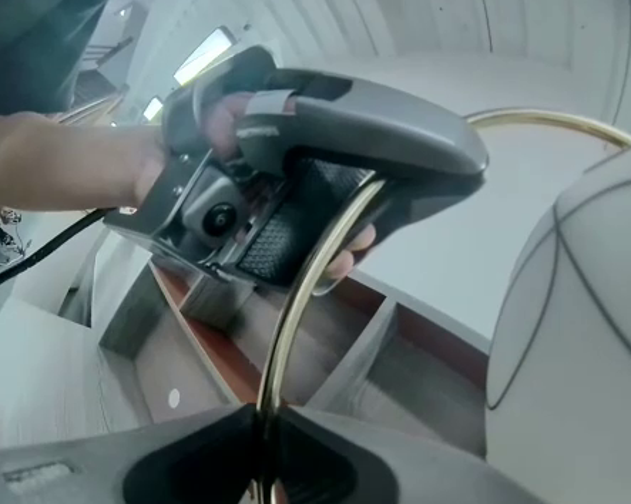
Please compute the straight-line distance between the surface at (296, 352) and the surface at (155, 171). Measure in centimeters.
Just about 35.6 cm.
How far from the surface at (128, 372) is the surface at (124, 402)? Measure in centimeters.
I get 14.1 cm.
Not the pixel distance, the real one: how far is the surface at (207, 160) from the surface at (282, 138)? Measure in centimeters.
It's about 4.5 cm.
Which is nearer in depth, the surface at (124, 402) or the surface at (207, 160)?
the surface at (207, 160)
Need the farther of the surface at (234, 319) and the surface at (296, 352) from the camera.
The surface at (234, 319), it's more distant.
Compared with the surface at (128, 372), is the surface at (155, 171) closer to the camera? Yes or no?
Yes
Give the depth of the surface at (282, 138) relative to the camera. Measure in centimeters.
The camera is 11.9 cm from the surface at (282, 138).
